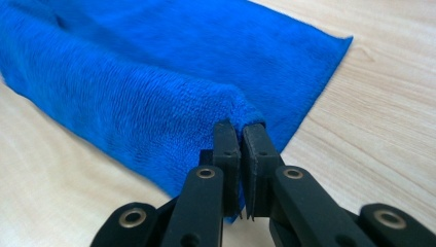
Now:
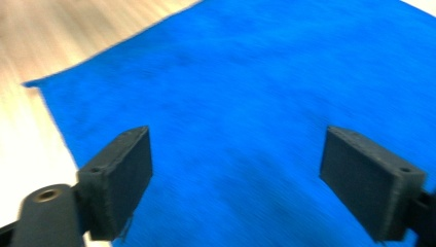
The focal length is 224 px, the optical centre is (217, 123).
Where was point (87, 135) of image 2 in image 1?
out of view
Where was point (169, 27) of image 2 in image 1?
out of view
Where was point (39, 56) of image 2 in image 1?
out of view
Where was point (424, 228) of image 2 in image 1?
on the gripper
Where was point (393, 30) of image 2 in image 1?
[170, 10]
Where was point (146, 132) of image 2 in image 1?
on the gripper
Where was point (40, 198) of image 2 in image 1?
on the gripper
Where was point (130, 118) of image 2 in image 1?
out of view
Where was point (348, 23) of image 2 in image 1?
[134, 14]
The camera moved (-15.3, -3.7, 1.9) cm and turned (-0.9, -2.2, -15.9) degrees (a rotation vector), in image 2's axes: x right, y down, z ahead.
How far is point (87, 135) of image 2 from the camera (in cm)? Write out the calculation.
Same point in image 1: out of view, so can't triangulate
Depth by eye: about 16.1 cm
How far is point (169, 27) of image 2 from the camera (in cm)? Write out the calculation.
Same point in image 1: out of view, so can't triangulate
Depth by eye: about 20.7 cm
